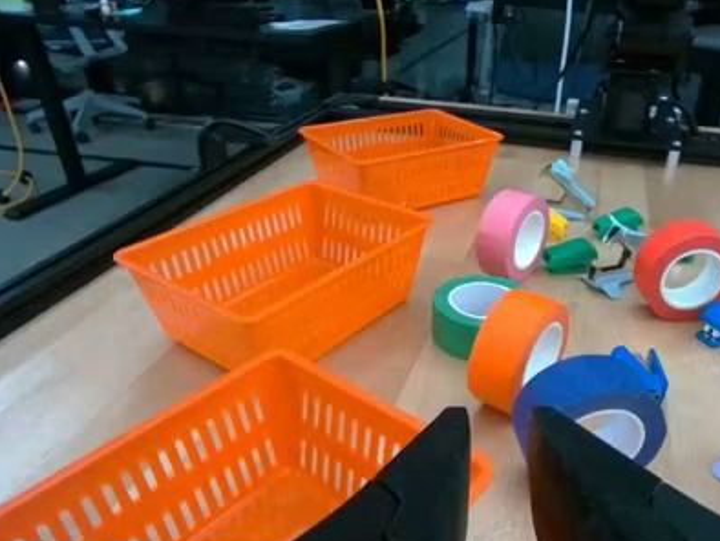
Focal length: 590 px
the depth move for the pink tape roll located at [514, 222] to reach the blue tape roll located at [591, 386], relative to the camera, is closer
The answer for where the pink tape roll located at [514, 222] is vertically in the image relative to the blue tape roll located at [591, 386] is up.
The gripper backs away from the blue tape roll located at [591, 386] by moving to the left.
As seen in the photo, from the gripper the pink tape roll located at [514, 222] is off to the right.
